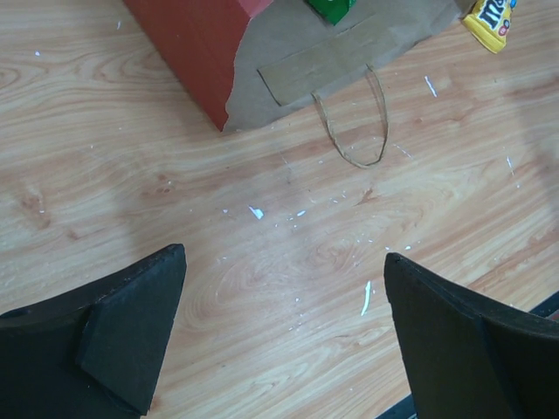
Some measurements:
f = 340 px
> Let me know the depth of the spot at pixel (x=181, y=24). Answer in cm.
20.2 cm
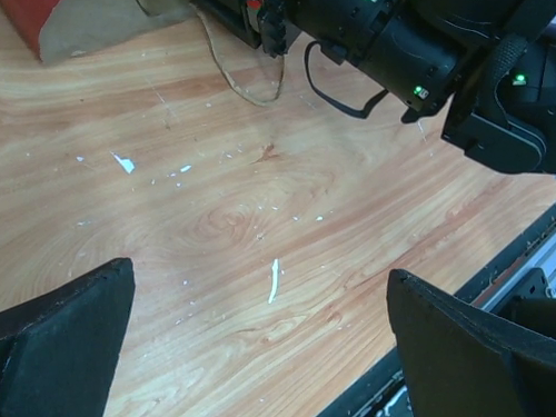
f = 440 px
> Let me know the depth of the spot at pixel (x=554, y=32). Answer in cm.
25.5 cm
